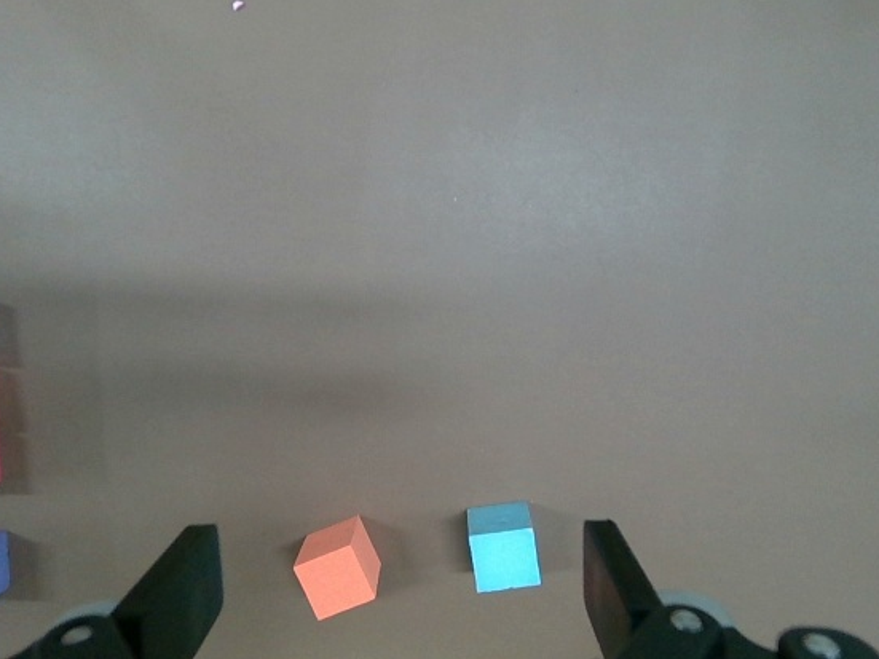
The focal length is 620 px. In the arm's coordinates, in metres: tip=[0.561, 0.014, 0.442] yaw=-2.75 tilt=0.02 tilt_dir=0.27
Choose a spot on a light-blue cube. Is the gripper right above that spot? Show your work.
Light-blue cube: at (501, 535)
Going straight down, the gripper lands at: (439, 315)
Error right in the image ≈ 0.057 m
Error up in the image ≈ -0.201 m
Image right, in the arm's axes = (cos(yaw), sin(yaw)) = (cos(-2.75), sin(-2.75)) = (-0.924, -0.382)
Image up, in the arm's axes = (-sin(yaw), cos(yaw)) = (0.382, -0.924)
Move = error right · image right + error up · image up = 0.057 · (-0.924, -0.382) + (-0.201) · (0.382, -0.924) = (-0.129, 0.164) m
Goal = tip + move = (0.561, 0.014) + (-0.129, 0.164) = (0.432, 0.178) m
Length of the move = √((-0.129)² + 0.164²) = 0.209 m
Lined up (within 0.02 m)? 0.209 ≥ 0.02, so no
